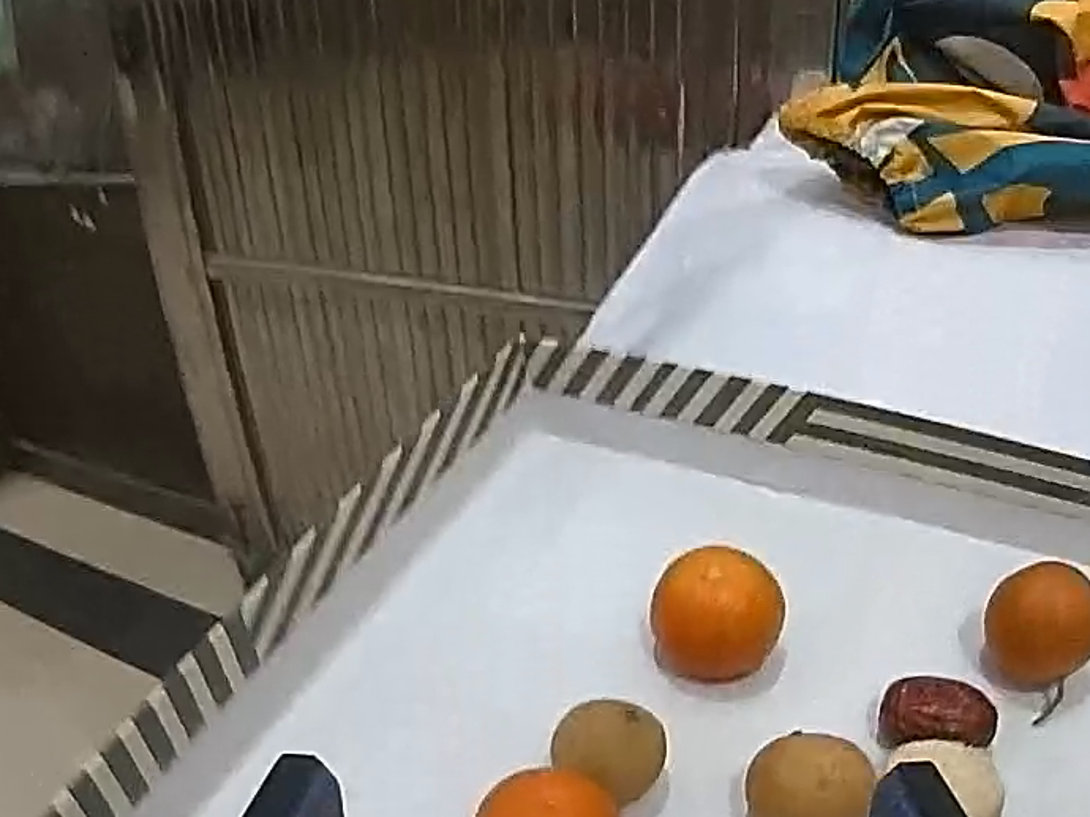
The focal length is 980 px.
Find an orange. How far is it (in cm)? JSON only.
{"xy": [714, 606], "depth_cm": 23.4}
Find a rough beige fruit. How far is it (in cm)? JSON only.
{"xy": [812, 784], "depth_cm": 19.5}
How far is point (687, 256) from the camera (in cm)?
47.7
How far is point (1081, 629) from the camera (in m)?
0.222
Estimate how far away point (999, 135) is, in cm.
45.6
